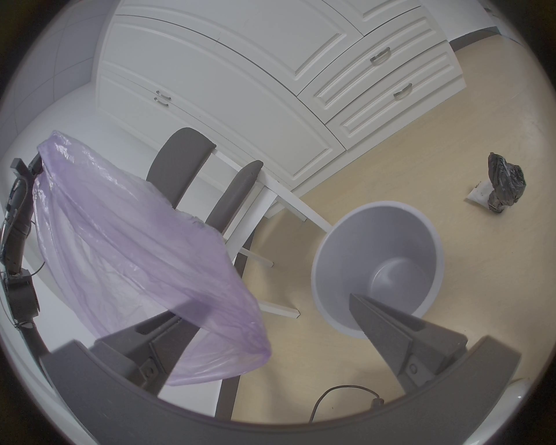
Measured in 3D, the distance from the spot at pixel (263, 84) to the spot at pixel (231, 175) is 577 millimeters.
From the lens, the spot at pixel (285, 93) is about 533 millimeters away.
The camera sees the spot at pixel (231, 175) at a depth of 943 millimeters.
Of the spot at pixel (182, 132) and the spot at pixel (199, 191), nearest the camera position is the spot at pixel (182, 132).
The camera's distance to the spot at pixel (239, 263) comes out to 1156 millimeters.
The distance from the camera to the spot at pixel (263, 84) is 509 millimeters.
